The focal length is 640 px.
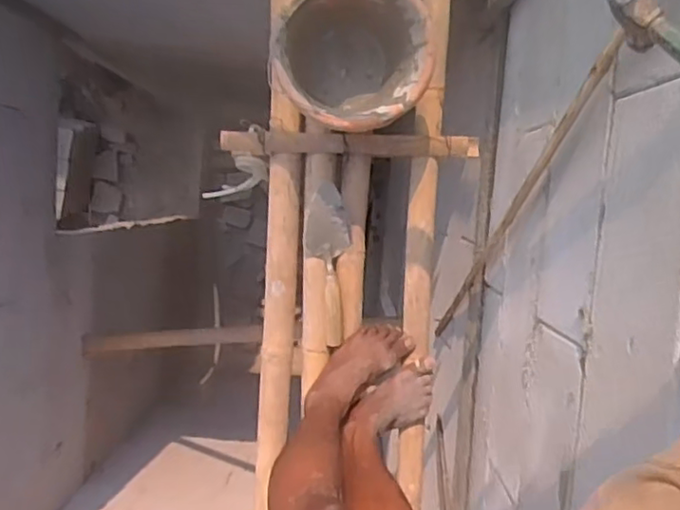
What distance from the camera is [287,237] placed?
1175 mm

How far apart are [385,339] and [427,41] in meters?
0.533

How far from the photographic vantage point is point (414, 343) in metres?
1.189

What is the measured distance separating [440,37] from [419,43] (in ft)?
0.383

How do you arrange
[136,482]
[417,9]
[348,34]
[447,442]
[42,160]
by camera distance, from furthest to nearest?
[136,482] > [42,160] > [447,442] > [348,34] > [417,9]

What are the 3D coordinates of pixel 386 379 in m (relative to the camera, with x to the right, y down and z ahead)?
(0.086, 0.228, 1.172)

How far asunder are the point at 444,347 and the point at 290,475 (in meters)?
0.968

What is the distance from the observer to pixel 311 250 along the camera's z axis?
1.154 m

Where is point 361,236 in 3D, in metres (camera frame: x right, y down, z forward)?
(0.041, -0.034, 1.173)

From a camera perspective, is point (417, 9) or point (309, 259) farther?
point (309, 259)

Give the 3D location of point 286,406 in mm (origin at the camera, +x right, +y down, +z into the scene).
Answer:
(-101, 287, 1219)

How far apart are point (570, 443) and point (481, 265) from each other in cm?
59.9

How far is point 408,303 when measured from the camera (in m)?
1.188

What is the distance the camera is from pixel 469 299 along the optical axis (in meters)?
1.406

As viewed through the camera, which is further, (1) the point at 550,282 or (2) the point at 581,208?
(1) the point at 550,282

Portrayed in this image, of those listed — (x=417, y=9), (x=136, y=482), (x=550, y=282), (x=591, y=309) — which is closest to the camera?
(x=591, y=309)

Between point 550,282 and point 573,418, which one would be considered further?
point 550,282

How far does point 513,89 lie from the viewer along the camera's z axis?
116.2 centimetres

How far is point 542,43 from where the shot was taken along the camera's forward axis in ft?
3.340

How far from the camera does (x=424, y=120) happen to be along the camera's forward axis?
1.149 meters

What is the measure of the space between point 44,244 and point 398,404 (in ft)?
4.924

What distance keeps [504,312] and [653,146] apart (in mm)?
549

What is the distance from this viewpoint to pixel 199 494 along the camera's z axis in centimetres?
244.5
